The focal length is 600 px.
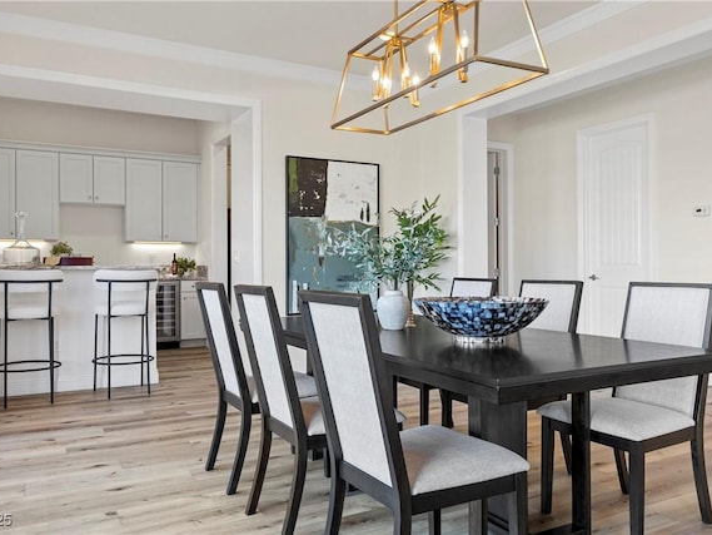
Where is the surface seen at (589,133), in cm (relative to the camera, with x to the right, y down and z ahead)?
(235, -135, 606)

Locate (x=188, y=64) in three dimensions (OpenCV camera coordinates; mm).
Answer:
(-1383, -1671, 4886)

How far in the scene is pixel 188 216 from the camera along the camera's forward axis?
7.73 metres

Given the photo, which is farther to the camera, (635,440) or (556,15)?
(556,15)

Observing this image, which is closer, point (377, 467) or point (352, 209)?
point (377, 467)

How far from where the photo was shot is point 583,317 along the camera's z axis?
238 inches

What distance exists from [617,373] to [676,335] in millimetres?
874

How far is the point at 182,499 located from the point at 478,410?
4.50ft

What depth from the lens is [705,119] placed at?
5.00 m

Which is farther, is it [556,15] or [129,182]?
[129,182]

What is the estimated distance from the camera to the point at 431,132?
19.2 ft

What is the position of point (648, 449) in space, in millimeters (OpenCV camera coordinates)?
(1005, 623, 2074)

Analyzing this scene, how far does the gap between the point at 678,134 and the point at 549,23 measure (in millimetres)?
1701

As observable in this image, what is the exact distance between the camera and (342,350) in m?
1.63

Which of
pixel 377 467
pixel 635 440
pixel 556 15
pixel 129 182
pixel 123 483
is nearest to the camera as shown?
pixel 377 467

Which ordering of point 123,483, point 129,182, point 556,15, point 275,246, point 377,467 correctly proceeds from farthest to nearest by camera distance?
point 129,182, point 275,246, point 556,15, point 123,483, point 377,467

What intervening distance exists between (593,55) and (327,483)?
3.40 metres

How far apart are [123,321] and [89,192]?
3049mm

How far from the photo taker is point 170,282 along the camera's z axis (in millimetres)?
7256

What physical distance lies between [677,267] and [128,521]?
15.6 feet

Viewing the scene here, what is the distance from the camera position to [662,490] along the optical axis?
2.63 metres

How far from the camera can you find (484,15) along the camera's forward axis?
430cm

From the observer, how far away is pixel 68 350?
465cm
